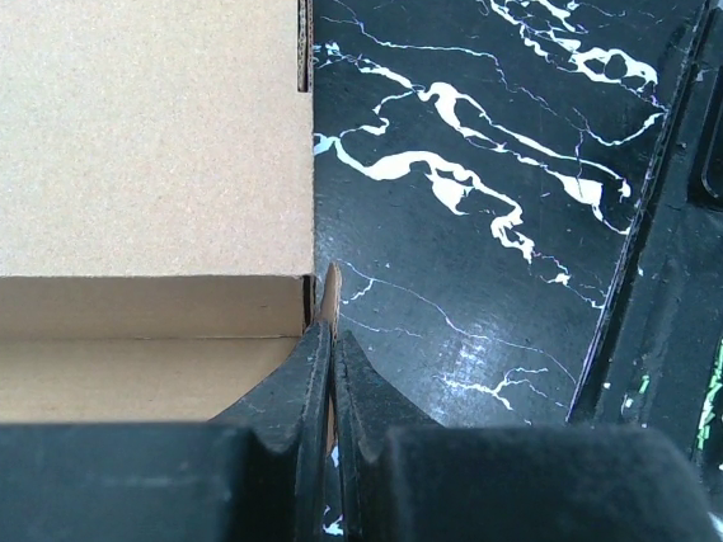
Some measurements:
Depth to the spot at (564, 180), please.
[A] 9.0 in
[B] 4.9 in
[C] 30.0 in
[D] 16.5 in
[A] 9.0 in
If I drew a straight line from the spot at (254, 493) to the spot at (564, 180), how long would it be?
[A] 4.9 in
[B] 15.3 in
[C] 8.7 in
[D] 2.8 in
[C] 8.7 in
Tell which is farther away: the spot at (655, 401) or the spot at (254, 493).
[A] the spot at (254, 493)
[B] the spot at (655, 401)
[B] the spot at (655, 401)
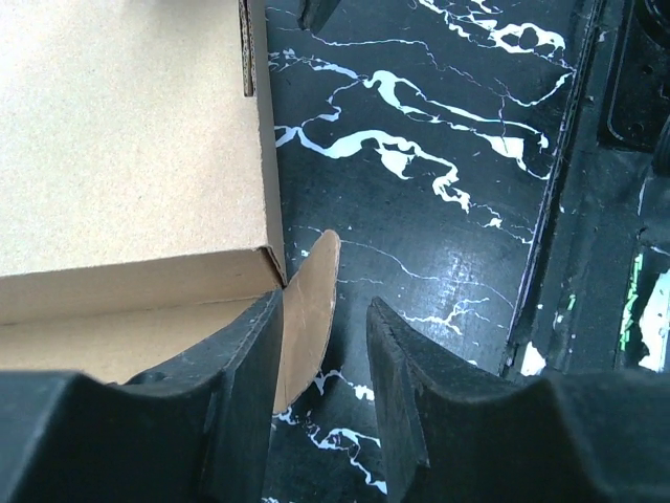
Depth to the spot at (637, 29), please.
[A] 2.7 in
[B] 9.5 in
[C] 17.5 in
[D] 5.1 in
[B] 9.5 in
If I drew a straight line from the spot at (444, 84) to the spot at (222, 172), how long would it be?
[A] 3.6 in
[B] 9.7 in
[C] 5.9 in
[C] 5.9 in
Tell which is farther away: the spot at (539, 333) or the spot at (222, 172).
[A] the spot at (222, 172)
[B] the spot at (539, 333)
[B] the spot at (539, 333)
